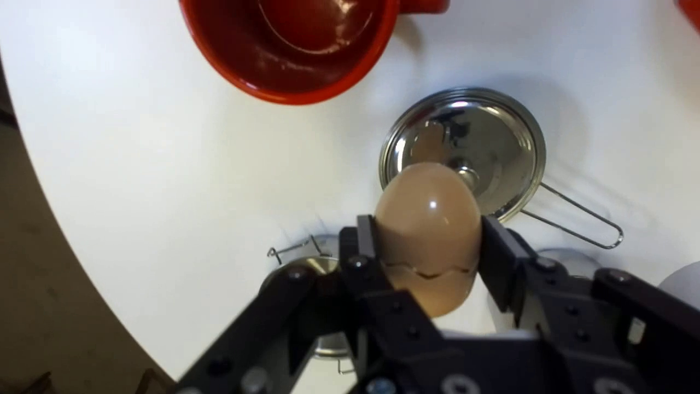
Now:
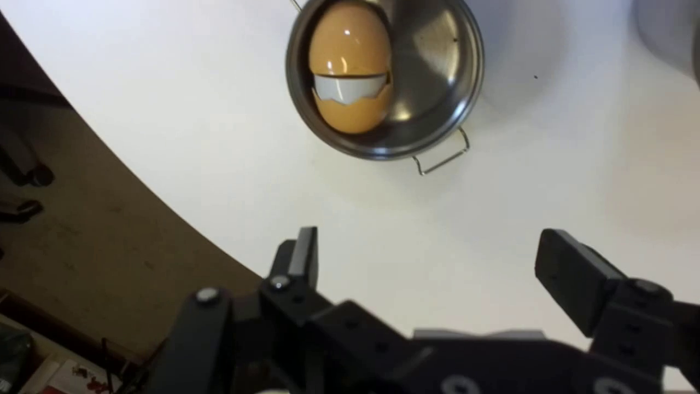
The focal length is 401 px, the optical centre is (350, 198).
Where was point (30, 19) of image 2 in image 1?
[57, 188]
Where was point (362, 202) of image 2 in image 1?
hidden
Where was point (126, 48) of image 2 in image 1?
[132, 224]
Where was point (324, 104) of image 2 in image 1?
hidden
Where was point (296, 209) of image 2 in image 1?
hidden
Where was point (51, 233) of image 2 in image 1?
out of view
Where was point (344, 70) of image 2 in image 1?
hidden
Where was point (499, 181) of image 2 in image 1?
hidden
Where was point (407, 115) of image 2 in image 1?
hidden
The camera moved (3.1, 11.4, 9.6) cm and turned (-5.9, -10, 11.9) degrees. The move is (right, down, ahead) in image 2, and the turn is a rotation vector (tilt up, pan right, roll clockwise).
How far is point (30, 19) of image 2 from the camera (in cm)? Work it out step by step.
Match in image 1: (57, 188)
Lens distortion: small
Corrected for the turn = (57, 188) rotated by (5.9, 10, -11.9) degrees = (152, 198)
Parallax in y = 198 - 19 = 179 px
Pixels from centre = 198 - 198 = 0 px
Depth = (focal length × move down - pixels from centre × move ahead) / parallax = (401 × 11.4 - 0 × 9.6) / 179 = (4571.4 - 0) / 179 = 4571.4 / 179 = 25.5 cm
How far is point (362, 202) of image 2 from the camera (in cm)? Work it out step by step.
Match in image 1: hidden, so can't triangulate
Depth ≈ 31.1 cm
